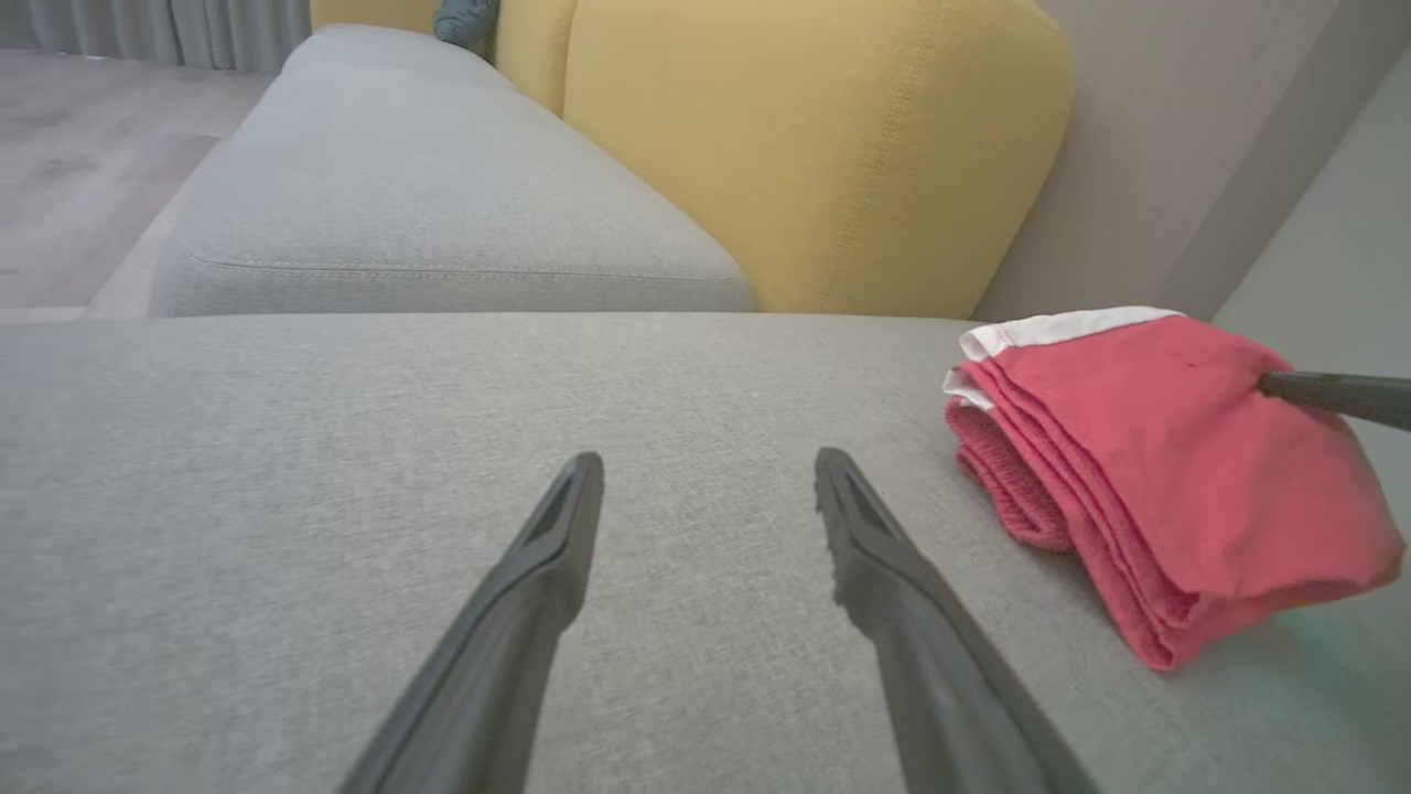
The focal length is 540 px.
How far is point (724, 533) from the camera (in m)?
0.207
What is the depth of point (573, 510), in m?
0.086
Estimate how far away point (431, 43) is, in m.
1.829
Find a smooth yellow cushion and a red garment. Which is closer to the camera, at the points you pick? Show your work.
Smooth yellow cushion: at (840, 125), depth ≈ 56.4 cm
Red garment: at (1153, 470), depth ≈ 22.4 cm
Compare the depths: 22.4 < 56.4
Closer: red garment
